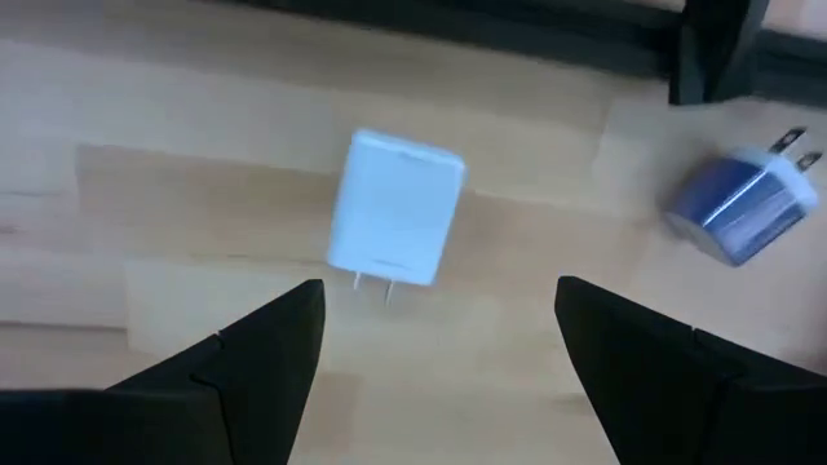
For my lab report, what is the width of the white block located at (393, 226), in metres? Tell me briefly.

The white block located at (393, 226) is roughly 0.037 m across.

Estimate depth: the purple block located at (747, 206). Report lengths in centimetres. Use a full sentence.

The purple block located at (747, 206) has a depth from the camera of 14.5 cm.

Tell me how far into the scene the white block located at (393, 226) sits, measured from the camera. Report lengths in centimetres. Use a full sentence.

The white block located at (393, 226) sits 13.8 cm from the camera.

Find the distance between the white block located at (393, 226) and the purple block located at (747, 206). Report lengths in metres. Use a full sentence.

The distance of the white block located at (393, 226) from the purple block located at (747, 206) is about 0.123 m.

